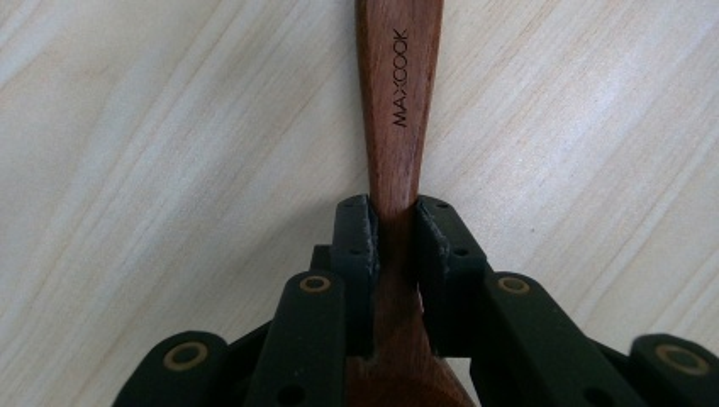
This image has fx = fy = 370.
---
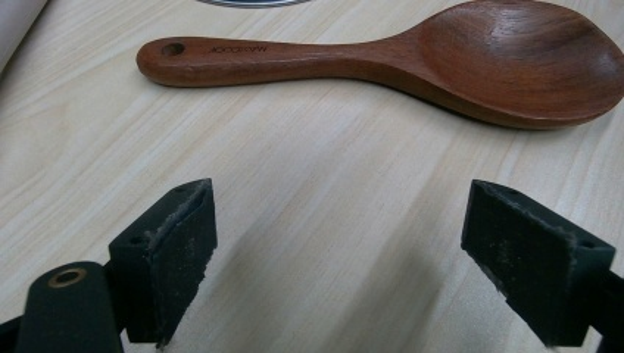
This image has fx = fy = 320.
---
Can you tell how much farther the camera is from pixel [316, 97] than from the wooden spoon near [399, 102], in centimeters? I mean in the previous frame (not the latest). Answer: 2.3 cm
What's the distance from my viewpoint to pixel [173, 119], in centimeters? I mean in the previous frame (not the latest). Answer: 10.9 cm
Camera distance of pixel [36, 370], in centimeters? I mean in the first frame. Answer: 11.3 cm
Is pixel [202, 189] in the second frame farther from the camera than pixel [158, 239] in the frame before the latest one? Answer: no
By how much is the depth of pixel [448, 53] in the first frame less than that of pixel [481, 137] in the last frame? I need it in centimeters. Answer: 2.7 cm
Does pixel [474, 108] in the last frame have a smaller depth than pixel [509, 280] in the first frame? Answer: no
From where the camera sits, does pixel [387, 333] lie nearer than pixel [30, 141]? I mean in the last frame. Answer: yes
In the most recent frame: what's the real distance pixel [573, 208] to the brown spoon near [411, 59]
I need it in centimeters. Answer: 8.8 cm
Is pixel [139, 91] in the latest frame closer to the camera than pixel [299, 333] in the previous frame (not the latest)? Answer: no
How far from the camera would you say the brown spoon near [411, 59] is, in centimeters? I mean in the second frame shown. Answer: 13.8 cm
